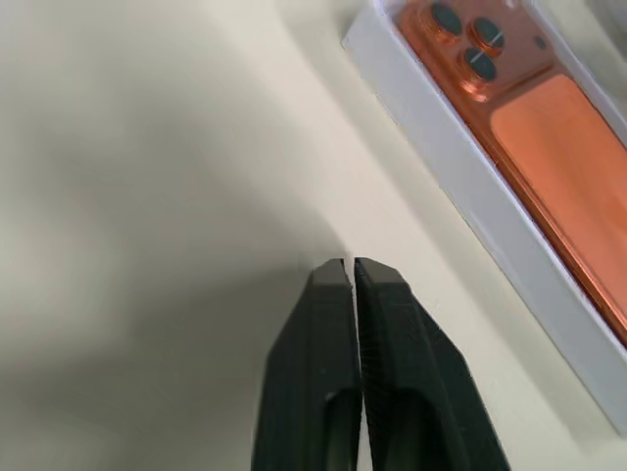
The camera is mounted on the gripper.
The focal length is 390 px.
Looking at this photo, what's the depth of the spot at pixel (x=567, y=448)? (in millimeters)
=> Roughly 112mm from the viewpoint.
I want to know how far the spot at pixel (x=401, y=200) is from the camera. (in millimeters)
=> 118mm or so.
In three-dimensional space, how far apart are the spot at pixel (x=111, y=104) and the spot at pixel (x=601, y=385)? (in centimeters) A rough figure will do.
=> I get 16cm.
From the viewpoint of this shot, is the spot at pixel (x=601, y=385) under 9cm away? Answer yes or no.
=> No
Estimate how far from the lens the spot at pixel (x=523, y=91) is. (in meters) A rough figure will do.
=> Roughly 0.12m.
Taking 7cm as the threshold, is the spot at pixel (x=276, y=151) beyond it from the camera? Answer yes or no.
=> Yes
